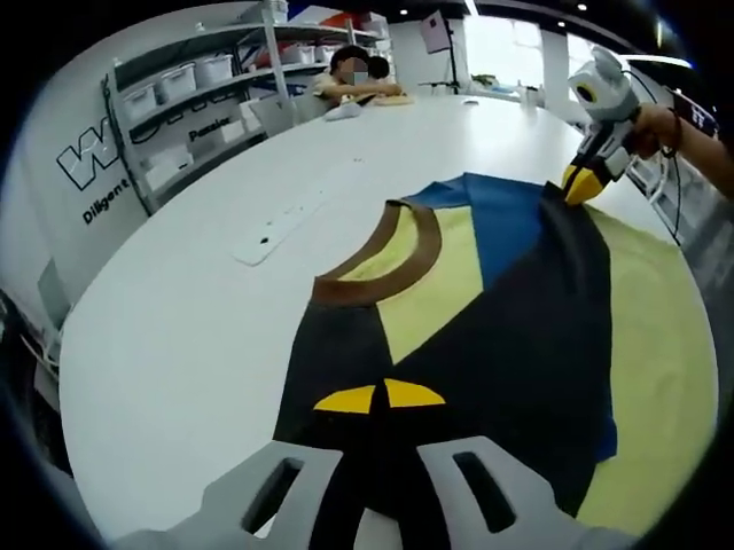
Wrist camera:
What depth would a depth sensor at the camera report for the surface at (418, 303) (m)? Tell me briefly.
0.161 m from the camera.

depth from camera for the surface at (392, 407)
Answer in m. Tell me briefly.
Somewhere near 0.081 m.

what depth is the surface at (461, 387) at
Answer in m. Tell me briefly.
It's 0.113 m away.

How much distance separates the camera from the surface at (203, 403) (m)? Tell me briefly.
Looks like 0.133 m.

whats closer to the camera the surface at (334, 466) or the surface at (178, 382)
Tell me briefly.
Going with the surface at (334, 466).

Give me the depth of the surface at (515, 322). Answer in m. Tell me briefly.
0.131 m.

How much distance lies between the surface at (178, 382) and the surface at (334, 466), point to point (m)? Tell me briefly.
~0.195 m

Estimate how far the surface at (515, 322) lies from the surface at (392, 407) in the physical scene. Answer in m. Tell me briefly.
Around 0.098 m, point to point.

